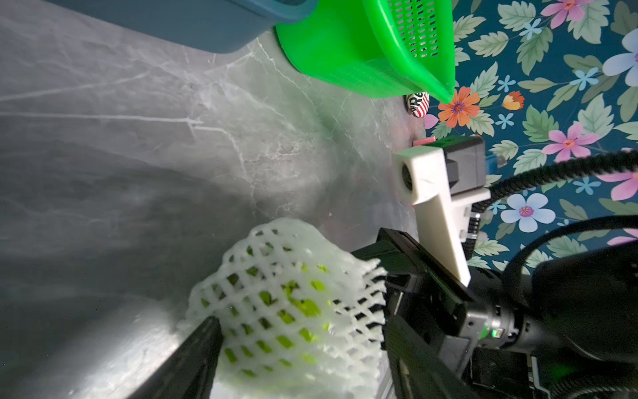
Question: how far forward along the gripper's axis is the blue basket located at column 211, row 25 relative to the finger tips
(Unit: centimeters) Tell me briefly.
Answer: Close to 7.5 cm.

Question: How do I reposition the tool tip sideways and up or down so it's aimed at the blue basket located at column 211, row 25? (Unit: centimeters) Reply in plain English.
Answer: Needs 4.8 cm to the left and 11.1 cm up to point at the blue basket located at column 211, row 25.

